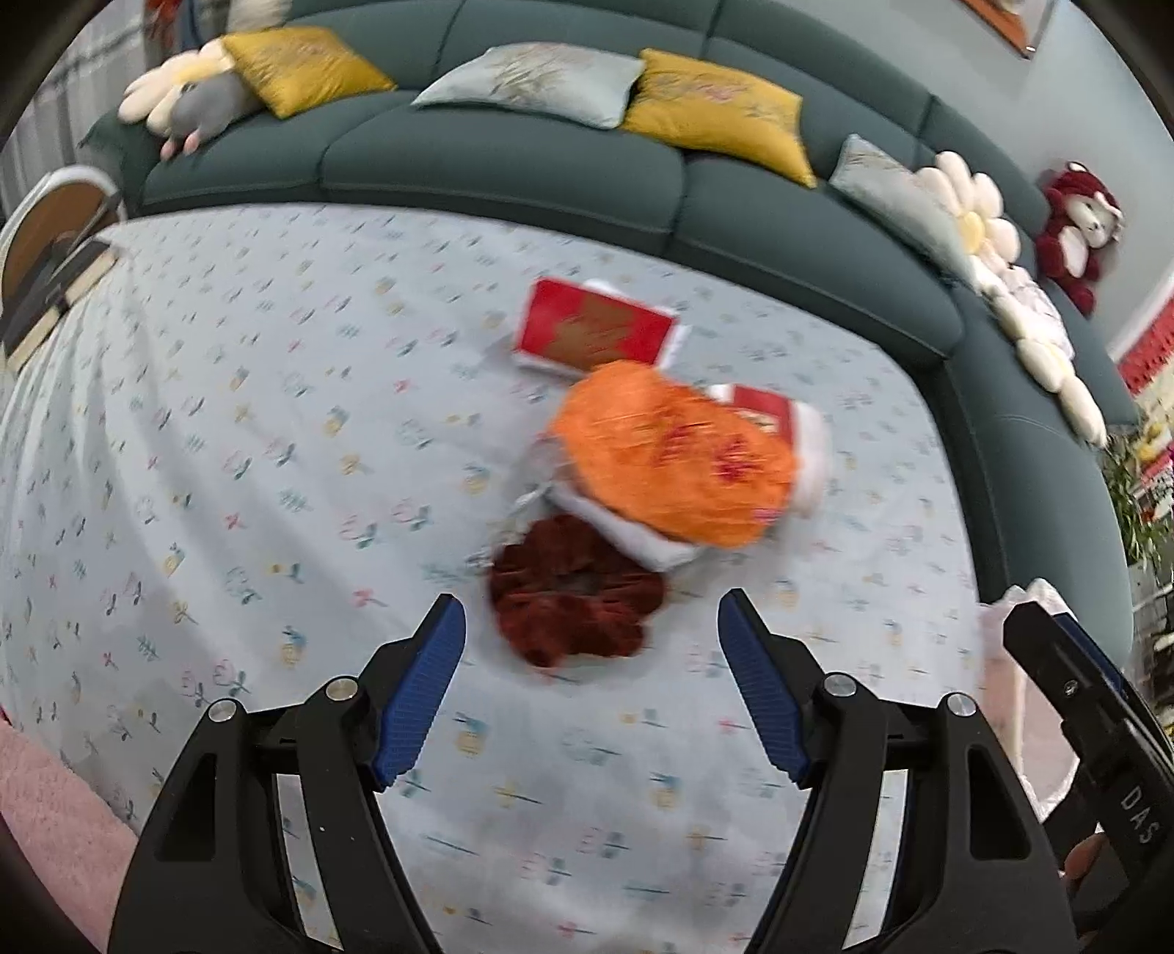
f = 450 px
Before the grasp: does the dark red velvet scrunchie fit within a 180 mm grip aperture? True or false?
true
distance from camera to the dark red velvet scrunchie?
213 mm
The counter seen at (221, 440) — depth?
217 mm
